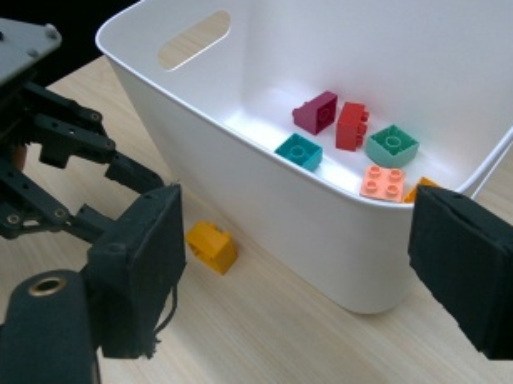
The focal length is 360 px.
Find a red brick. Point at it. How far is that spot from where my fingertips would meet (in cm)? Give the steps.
Where the fingertips would meet: pixel (293, 204), depth ≈ 11.2 cm
Red brick: pixel (350, 126), depth ≈ 32.0 cm
Ahead = object depth - fingertip depth = 32.0 - 11.2 = 20.8 cm
Right of the fingertips ≈ 6.6 cm
Down from the fingertips ≈ -5.7 cm
Straight-line distance = √(ahead² + right² + down²) = √(20.8² + 6.6² + (-5.7)²) = 22.6 cm
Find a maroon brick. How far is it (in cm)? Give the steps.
Position in the image: (314, 111)
Opposite edges: (300, 125), (336, 101)
Size in pixels = √((336 - 300)² + (125 - 101)²) = 43 px
True size ≈ 4.1 cm
Distance = focal length × true size / size in pixels = 360 × 4.1 / 43 = 34.3 cm
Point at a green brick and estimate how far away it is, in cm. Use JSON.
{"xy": [391, 144], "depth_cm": 32.2}
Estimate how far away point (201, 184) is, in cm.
28.6
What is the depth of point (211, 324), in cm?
26.3
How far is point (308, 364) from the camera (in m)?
0.238
